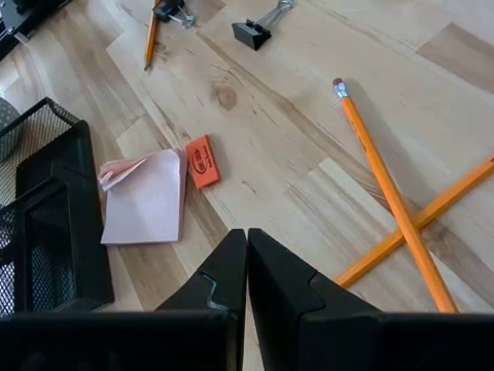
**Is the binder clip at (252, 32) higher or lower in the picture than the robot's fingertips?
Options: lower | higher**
higher

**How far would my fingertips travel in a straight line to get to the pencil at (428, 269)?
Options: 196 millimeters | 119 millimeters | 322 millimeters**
119 millimeters

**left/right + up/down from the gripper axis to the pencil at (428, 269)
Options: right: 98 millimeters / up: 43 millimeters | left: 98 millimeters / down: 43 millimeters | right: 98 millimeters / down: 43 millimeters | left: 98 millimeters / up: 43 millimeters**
right: 98 millimeters / down: 43 millimeters

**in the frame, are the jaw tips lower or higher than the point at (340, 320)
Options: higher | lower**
higher

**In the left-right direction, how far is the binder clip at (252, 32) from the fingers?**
right: 17 millimeters

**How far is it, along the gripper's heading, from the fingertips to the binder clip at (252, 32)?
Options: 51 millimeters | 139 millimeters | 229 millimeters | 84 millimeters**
229 millimeters

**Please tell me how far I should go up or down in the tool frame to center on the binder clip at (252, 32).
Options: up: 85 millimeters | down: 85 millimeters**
up: 85 millimeters

